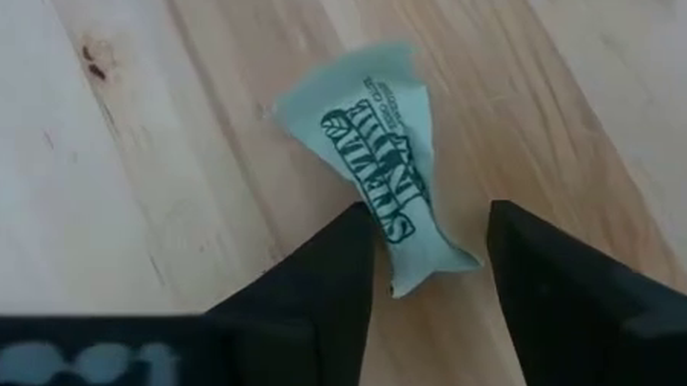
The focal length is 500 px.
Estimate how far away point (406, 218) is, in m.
0.099
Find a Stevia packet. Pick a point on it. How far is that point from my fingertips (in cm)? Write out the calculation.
Where the fingertips would meet: pixel (437, 225), depth ≈ 11.0 cm
Stevia packet: pixel (379, 164), depth ≈ 10.1 cm
Forward = object depth - fingertip depth = 10.1 - 11.0 = -0.9 cm
Right of the fingertips ≈ -1.3 cm
Down from the fingertips ≈ -1.4 cm
Distance = √(forward² + right² + down²) = √((-0.9)² + (-1.3)² + (-1.4)²) = 2.1 cm
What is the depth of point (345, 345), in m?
0.072
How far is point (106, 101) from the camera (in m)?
0.121
